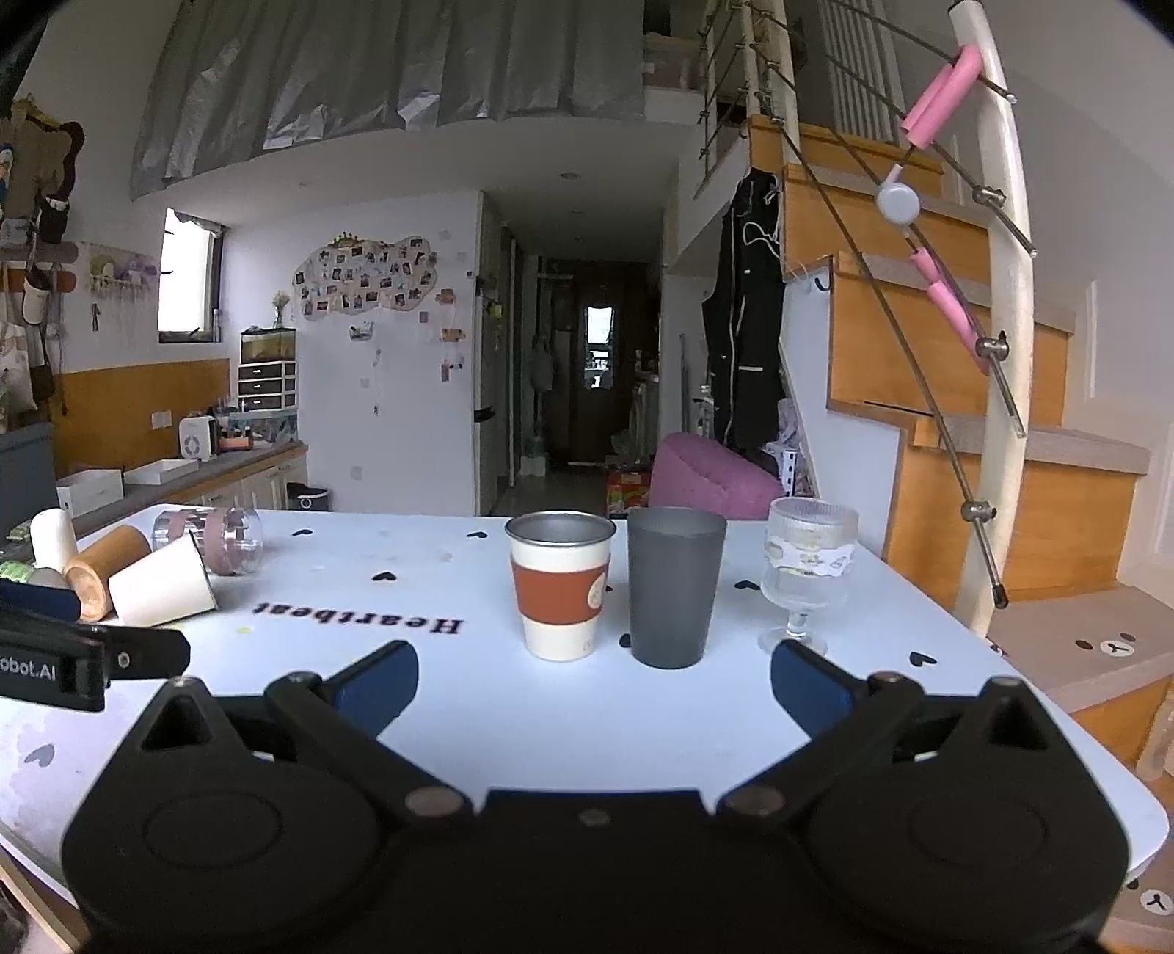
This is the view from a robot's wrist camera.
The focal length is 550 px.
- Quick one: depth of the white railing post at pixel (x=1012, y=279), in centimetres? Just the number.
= 39.9
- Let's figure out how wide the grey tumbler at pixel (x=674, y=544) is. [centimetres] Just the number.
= 6.4
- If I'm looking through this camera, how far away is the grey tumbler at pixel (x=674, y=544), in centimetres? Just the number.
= 37.9
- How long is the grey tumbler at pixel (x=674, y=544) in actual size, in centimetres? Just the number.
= 12.7
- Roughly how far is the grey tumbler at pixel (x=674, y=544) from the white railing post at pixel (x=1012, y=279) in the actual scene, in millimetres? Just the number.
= 449
